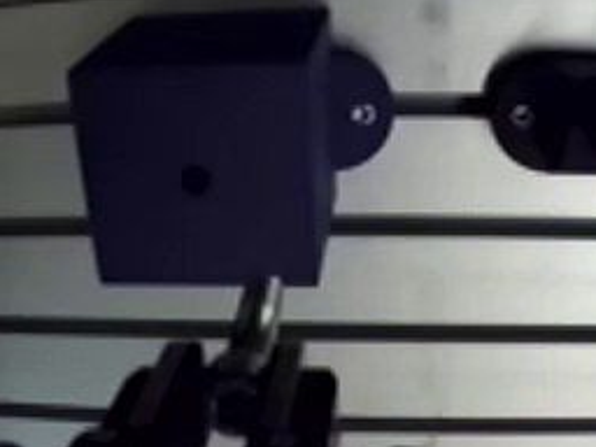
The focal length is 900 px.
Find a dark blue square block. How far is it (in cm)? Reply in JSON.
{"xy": [196, 89], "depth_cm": 25.4}
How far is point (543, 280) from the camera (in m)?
0.362
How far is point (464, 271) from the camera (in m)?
0.362
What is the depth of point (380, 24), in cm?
31.1
